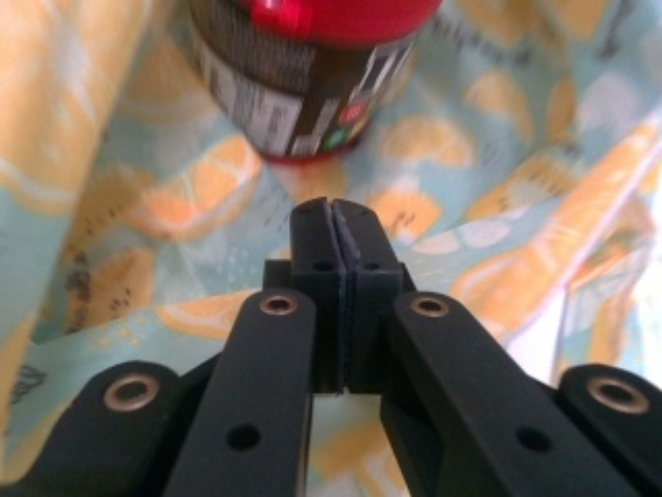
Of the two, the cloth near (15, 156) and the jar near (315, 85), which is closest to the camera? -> cloth
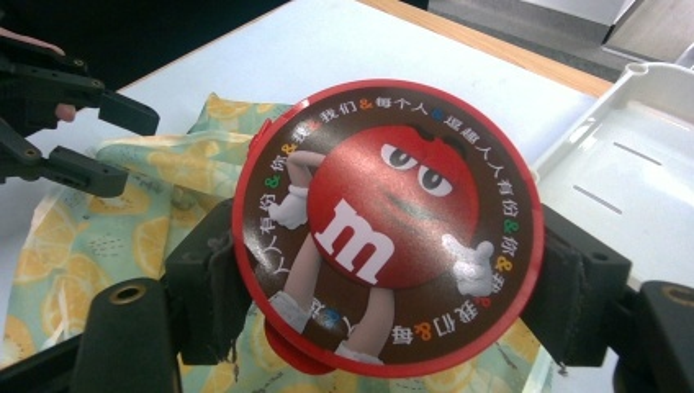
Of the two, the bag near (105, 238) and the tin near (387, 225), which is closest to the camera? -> tin
